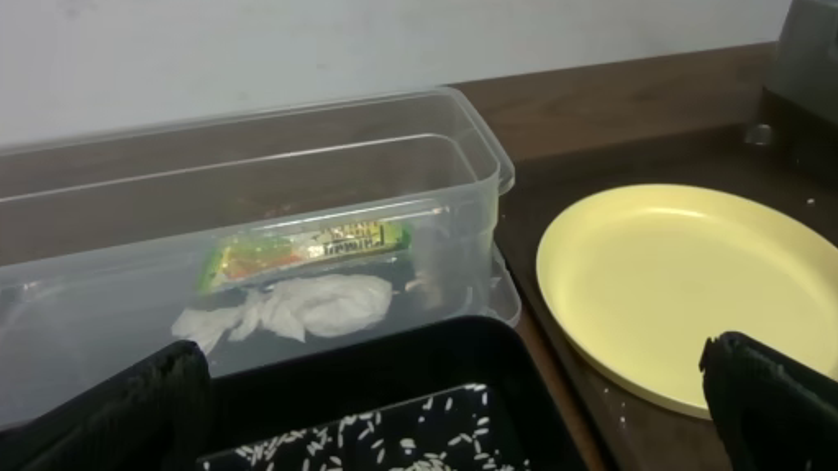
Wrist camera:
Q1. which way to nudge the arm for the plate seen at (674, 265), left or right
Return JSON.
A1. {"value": "right"}

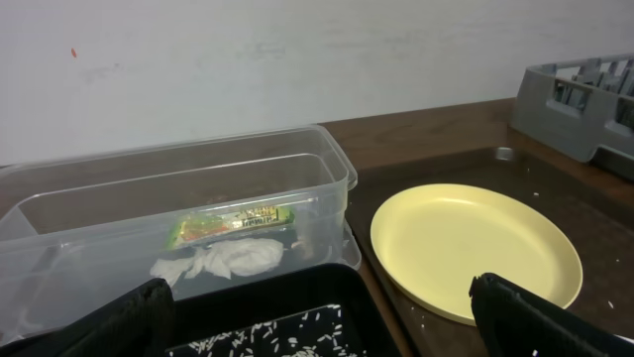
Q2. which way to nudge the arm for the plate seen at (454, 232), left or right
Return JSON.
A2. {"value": "right"}

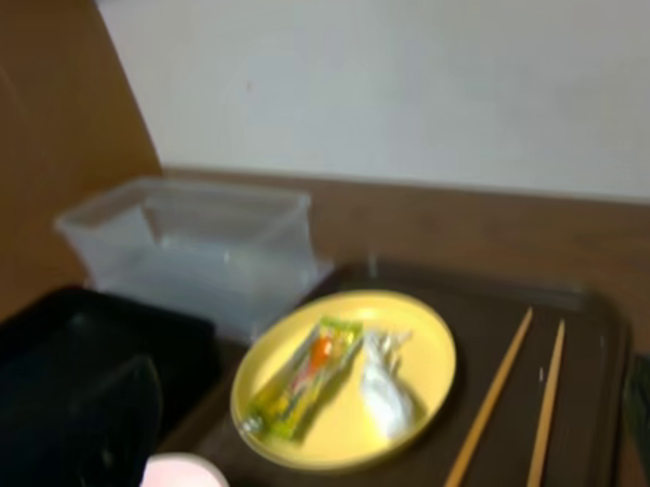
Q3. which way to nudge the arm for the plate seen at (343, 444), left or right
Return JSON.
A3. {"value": "left"}

